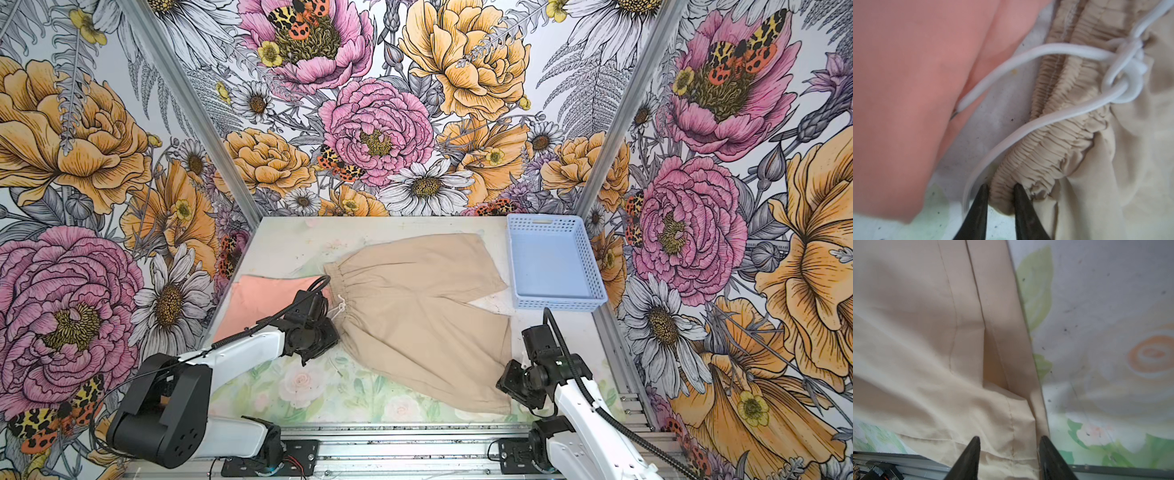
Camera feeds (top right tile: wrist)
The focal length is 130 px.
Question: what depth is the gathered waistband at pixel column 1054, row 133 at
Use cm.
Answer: ~8.5 centimeters

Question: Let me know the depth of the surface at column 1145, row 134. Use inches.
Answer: ~3.7 inches

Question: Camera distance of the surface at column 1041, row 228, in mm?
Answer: ~62 millimeters

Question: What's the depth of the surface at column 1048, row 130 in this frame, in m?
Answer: ~0.085 meters

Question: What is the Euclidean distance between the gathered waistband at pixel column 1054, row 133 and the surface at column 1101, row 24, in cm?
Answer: ~6.2 centimeters

